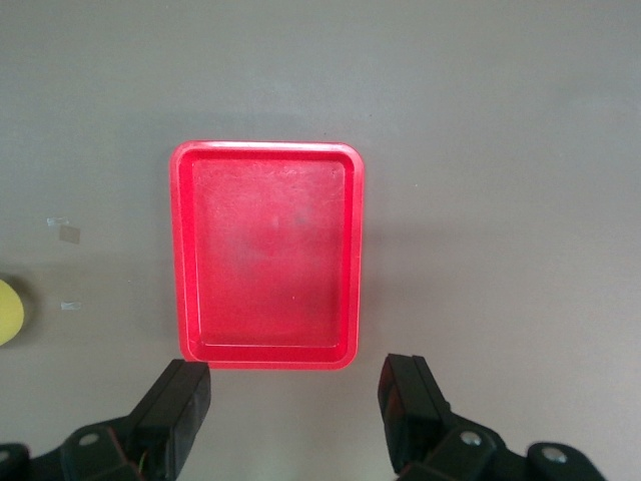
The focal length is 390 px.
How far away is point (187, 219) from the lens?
0.555 m

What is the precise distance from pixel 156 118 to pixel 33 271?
300mm

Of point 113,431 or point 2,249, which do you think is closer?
point 113,431

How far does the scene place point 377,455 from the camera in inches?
25.49

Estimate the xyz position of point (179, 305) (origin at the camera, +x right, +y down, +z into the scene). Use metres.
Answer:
(-0.210, 0.092, 0.567)

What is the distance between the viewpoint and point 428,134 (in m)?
0.548

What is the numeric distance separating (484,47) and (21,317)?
751 millimetres

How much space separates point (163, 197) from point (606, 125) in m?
0.644

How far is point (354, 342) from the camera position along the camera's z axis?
22.90 inches

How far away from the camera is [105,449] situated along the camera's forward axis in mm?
131

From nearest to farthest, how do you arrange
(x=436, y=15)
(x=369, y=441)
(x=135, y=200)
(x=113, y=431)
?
1. (x=113, y=431)
2. (x=436, y=15)
3. (x=135, y=200)
4. (x=369, y=441)

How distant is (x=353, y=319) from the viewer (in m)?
0.576

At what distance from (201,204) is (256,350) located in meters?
0.236

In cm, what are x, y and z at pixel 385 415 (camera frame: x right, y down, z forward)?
(3.3, 9.3, 20.8)

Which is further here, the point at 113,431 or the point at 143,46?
the point at 143,46

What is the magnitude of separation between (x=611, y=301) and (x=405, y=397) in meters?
0.581

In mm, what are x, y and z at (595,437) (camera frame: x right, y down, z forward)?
(458, 328, 646)

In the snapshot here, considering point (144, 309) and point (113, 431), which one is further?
point (144, 309)

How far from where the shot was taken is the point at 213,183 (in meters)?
0.557

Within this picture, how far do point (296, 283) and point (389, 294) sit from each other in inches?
5.57

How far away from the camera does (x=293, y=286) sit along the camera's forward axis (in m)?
0.587

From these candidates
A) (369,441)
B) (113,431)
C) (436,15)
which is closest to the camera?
(113,431)

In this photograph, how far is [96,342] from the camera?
0.603 metres
